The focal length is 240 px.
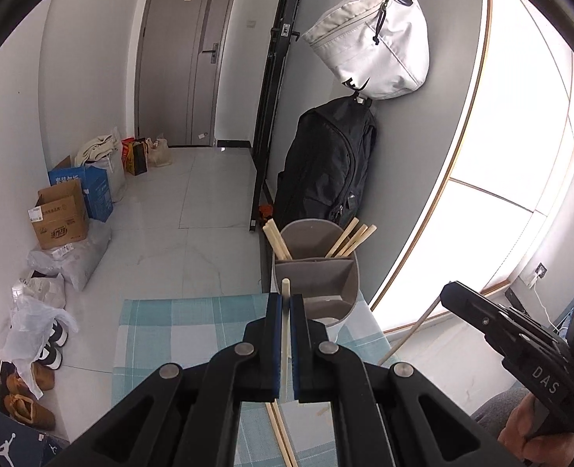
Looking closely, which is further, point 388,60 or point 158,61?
point 158,61

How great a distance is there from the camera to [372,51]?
1.032 feet

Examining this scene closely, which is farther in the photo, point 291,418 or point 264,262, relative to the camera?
point 264,262

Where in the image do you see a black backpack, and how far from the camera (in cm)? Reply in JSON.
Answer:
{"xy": [331, 163], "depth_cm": 46.7}

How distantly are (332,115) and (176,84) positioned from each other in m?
2.148

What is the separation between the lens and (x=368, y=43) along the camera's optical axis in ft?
0.969

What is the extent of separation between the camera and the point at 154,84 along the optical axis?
1756 millimetres

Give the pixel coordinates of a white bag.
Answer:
[378,42]

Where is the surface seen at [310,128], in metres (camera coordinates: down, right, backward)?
(-0.248, 0.055, -0.530)

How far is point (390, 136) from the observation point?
0.459 m

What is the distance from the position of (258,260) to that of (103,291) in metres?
0.720

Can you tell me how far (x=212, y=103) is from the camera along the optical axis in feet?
6.760

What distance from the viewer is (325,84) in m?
0.752

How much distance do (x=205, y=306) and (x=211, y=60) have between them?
2.332 m

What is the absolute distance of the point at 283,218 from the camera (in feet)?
2.172

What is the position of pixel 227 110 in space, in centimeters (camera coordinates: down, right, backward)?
(-124.0, -58.9, -214.2)

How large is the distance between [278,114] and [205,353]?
1.351 meters

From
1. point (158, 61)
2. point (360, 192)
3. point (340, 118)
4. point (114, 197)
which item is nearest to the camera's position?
point (340, 118)

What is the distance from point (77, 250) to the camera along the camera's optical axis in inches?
29.03
